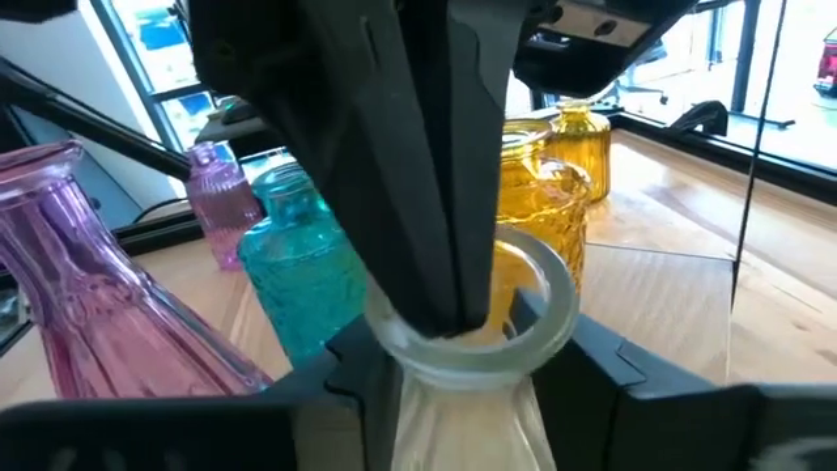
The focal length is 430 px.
Q1. Would you agree or disagree that, from the camera's view, the pink vase at pixel (x=79, y=301) is not on the gripper's right?
A1. agree

Q2. Which way in the image should the pink vase at pixel (x=79, y=301) be dragged so it ends up nearer the teal vase at pixel (x=302, y=255), right or left?
A2. right

Q3. To place a caption next to the teal vase at pixel (x=302, y=255) inside the gap between the teal vase at pixel (x=302, y=255) and the gripper, should it sit to the right or left of the teal vase at pixel (x=302, y=255)?
A3. right

Q4. Towing the yellow vase at pixel (x=543, y=196) and the pink vase at pixel (x=79, y=301) away from the lens together, is the yellow vase at pixel (x=543, y=196) the trailing one?
A4. no

